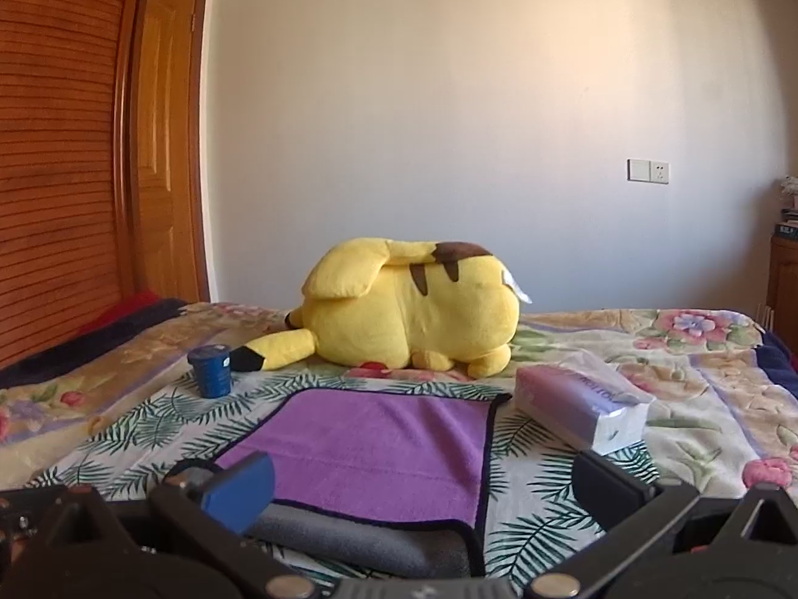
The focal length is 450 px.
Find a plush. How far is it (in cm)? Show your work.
Pixel: (428, 305)
Endpoints: (379, 362), (382, 239)
Apparent span = √((382 − 379)² + (362 − 239)²) = 123 px
Actual span ≈ 21.5 cm
Distance = focal length × actual span ÷ apparent span = 450 × 21.5 ÷ 123 = 78.7 cm
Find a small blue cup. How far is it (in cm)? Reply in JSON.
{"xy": [211, 360], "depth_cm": 58.8}
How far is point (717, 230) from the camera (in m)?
1.46
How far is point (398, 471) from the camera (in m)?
0.43
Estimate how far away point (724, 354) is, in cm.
75.4
